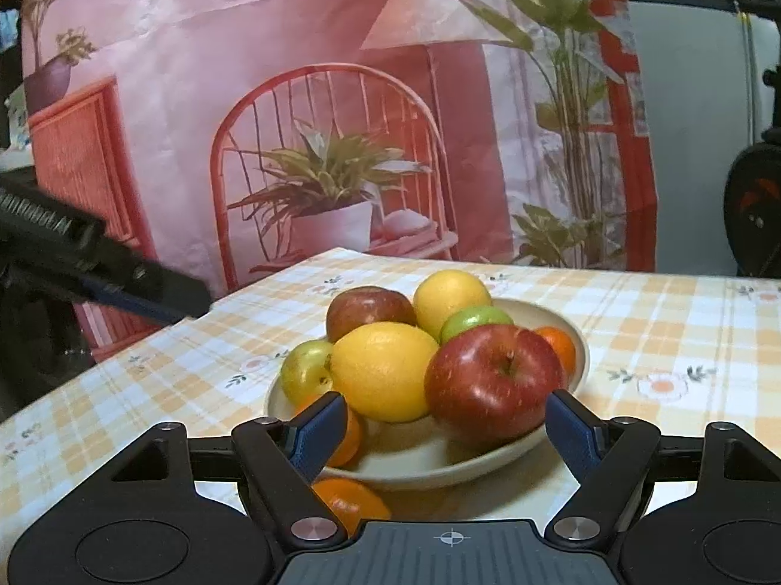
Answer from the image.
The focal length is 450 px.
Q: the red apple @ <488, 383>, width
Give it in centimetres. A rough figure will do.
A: 6
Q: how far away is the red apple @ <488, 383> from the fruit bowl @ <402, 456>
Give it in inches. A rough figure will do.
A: 3
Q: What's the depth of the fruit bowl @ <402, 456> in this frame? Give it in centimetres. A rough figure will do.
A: 22
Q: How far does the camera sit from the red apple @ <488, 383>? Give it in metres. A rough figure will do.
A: 0.19
